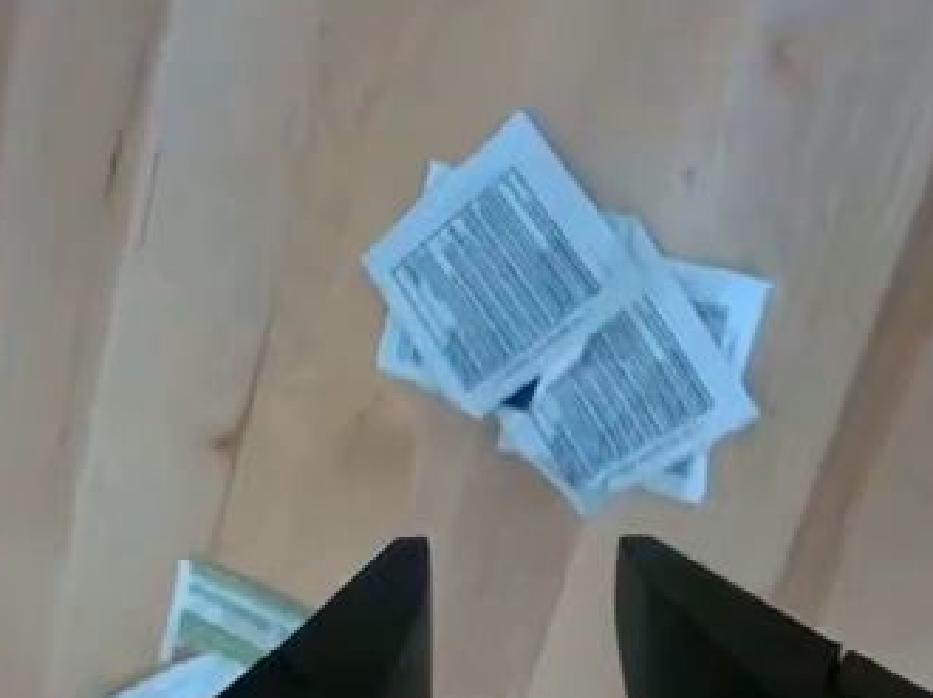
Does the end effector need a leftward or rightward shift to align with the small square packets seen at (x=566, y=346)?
Right
